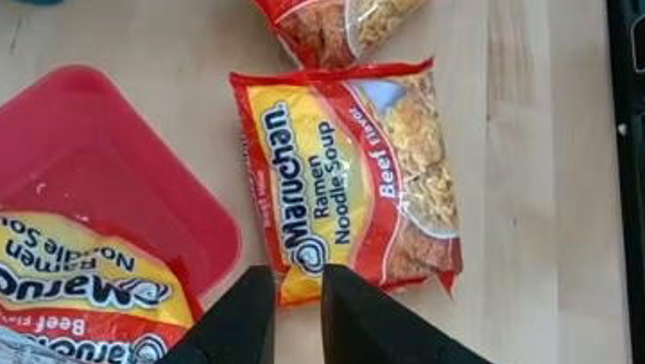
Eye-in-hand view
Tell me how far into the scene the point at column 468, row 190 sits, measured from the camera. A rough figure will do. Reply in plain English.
The distance between the lens and the point at column 468, row 190 is 38 centimeters.
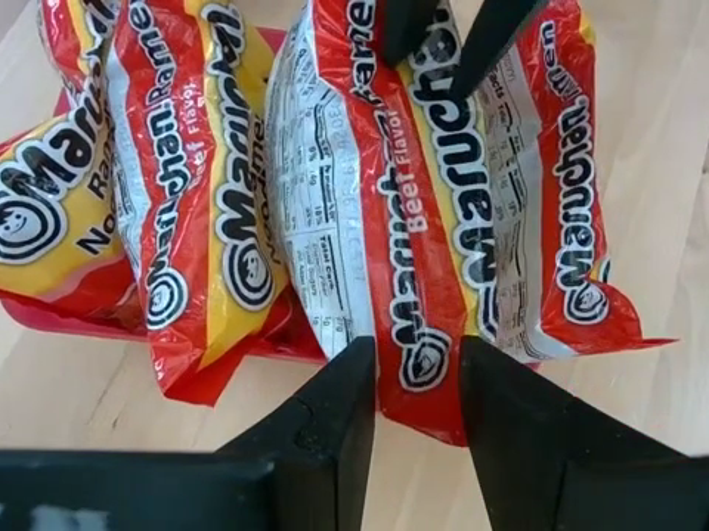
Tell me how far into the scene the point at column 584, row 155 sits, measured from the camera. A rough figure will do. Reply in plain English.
The distance between the lens and the point at column 584, row 155 is 13 centimeters.
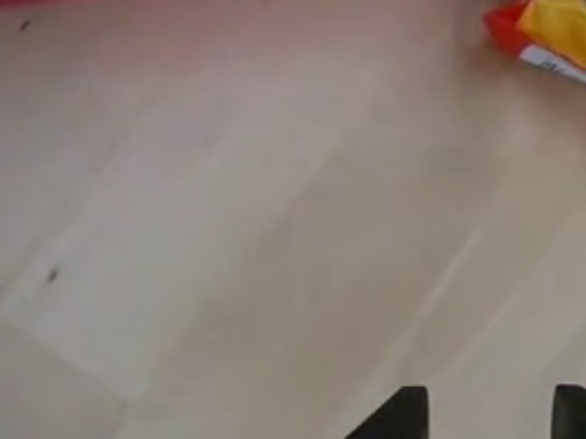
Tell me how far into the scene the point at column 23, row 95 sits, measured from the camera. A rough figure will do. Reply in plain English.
The distance between the lens and the point at column 23, row 95 is 21 centimeters.
